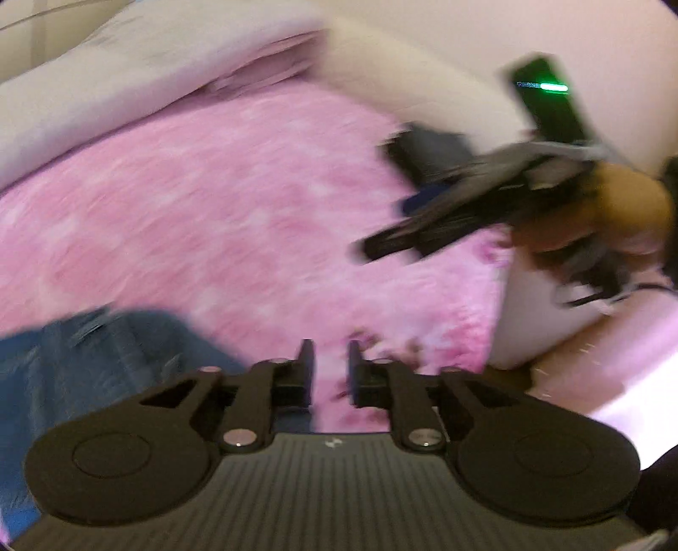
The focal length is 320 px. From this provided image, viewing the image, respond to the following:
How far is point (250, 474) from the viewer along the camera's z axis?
0.170 ft

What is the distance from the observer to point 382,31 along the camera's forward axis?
0.759 metres

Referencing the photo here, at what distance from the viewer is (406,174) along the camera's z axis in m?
0.609

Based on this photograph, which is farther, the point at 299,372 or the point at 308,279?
the point at 308,279

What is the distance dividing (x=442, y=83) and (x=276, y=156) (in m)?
0.636

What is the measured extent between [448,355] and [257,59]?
32.32 inches

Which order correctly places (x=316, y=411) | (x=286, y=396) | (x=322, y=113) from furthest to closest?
1. (x=322, y=113)
2. (x=316, y=411)
3. (x=286, y=396)

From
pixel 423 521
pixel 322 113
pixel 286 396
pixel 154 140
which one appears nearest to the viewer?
pixel 423 521

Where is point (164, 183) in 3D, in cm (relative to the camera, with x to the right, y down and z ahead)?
(-25.4, -14.1, 40.2)

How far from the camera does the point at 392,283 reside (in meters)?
0.402

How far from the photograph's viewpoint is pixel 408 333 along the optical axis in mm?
363

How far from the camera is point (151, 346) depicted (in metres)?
0.259

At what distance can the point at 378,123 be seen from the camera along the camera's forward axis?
730 millimetres

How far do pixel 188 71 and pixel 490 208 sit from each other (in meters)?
0.688

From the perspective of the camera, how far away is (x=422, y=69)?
0.788 meters

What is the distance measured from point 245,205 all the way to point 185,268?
0.132 meters

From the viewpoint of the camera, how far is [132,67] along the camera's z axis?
0.418 metres

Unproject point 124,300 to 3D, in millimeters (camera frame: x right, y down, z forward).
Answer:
(-231, 23, 288)

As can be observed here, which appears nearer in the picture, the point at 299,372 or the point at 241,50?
the point at 299,372

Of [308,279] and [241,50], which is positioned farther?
[241,50]

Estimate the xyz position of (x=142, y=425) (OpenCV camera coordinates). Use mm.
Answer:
(-47, 35, 60)

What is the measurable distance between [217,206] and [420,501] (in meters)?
0.422

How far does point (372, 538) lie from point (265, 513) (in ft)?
0.061
